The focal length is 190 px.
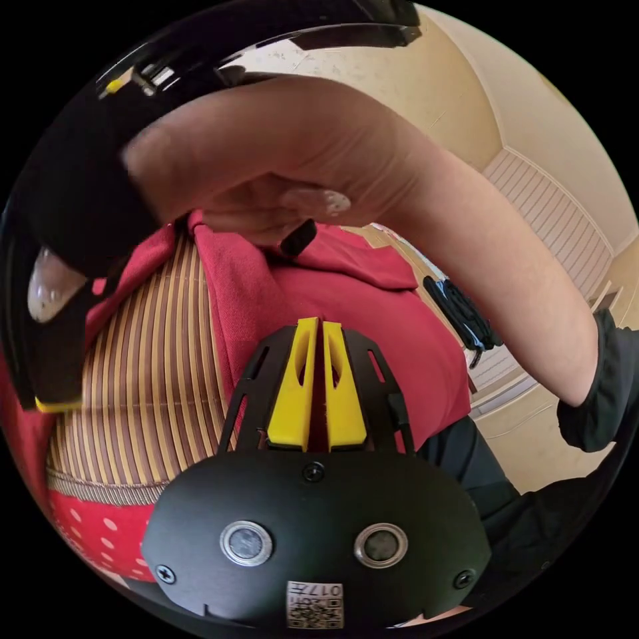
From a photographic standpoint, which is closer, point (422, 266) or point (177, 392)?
point (177, 392)

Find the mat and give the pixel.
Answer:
(154, 373)

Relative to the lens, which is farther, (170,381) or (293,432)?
(170,381)

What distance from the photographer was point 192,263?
164mm

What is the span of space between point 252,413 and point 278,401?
0.012 metres

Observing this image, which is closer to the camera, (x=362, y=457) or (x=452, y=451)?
(x=362, y=457)

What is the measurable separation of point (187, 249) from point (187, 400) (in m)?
0.166

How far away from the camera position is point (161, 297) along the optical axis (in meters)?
0.124

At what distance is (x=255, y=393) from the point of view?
76mm

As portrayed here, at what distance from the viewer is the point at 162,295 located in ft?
0.412

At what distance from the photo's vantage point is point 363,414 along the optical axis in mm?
69

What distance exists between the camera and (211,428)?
0.314 feet

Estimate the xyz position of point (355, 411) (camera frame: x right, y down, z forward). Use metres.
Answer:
(0.013, 0.034, 0.070)

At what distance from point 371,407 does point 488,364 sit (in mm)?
2905

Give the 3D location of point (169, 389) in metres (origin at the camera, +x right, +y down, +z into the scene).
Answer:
(-0.098, 0.041, 0.093)

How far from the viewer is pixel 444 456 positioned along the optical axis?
31.8 centimetres

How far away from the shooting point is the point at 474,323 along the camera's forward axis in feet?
2.004

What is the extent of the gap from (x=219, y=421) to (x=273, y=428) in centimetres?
6.7
